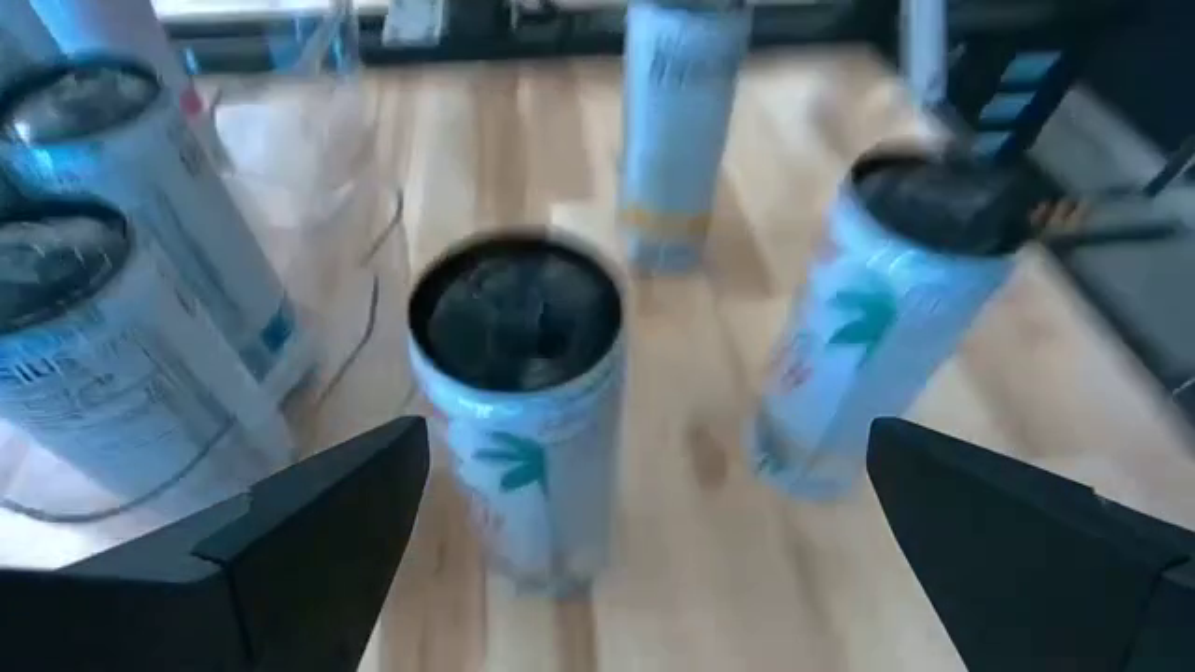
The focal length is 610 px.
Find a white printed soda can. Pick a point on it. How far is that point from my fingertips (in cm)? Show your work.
Where the fingertips would meet: pixel (657, 446), depth ~ 11.0 cm
White printed soda can: pixel (516, 305), depth ~ 15.1 cm
Forward = object depth - fingertip depth = 15.1 - 11.0 = 4.1 cm
Right of the fingertips ~ -3.1 cm
Down from the fingertips ~ -2.8 cm
Distance = sqrt(forward**2 + right**2 + down**2) = sqrt(4.1**2 + (-3.1)**2 + (-2.8)**2) = 5.9 cm
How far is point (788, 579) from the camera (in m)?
0.260
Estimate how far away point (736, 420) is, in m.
0.310
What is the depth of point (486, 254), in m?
0.160
